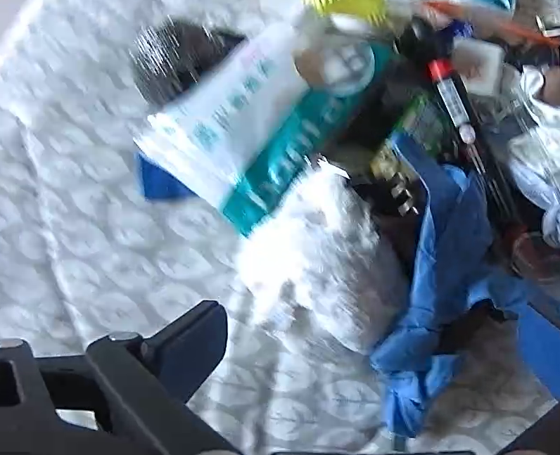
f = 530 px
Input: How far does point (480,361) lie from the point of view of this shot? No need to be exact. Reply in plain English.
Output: It's 24 cm away.
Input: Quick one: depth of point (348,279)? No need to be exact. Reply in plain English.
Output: 20 cm from the camera.
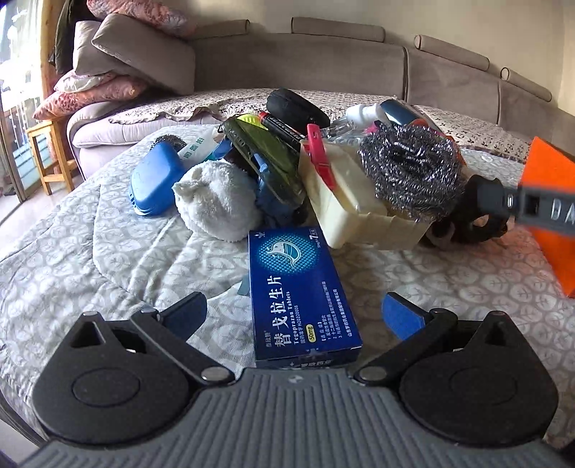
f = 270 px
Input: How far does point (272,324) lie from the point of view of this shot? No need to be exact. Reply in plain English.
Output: It's 12 cm away.
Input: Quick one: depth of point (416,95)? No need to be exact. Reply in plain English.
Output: 135 cm from the camera.
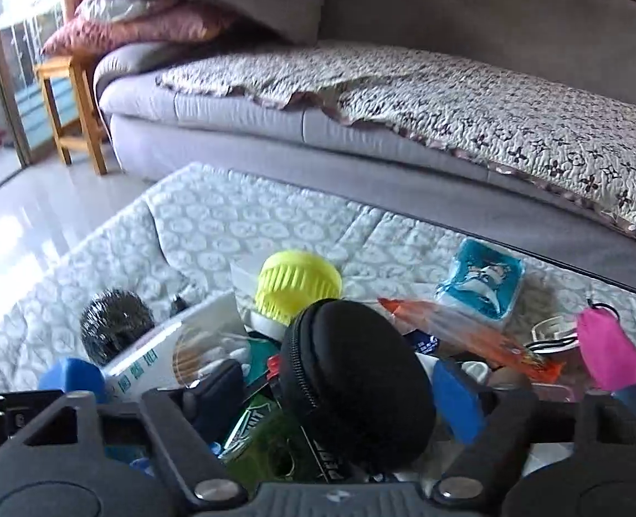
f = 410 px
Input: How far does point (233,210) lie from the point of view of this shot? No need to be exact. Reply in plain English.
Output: It's 38 cm away.
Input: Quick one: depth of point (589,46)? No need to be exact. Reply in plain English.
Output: 93 cm from the camera.
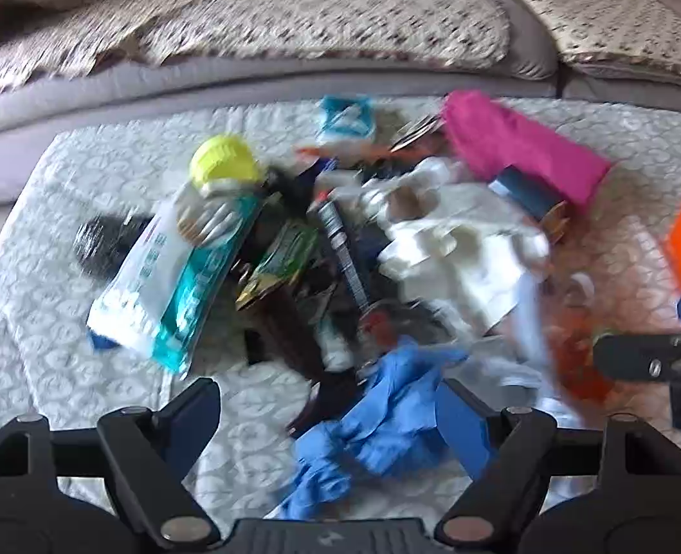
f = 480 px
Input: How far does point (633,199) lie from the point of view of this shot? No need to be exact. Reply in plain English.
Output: It's 40 cm away.
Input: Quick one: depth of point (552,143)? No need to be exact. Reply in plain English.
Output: 37 cm from the camera.
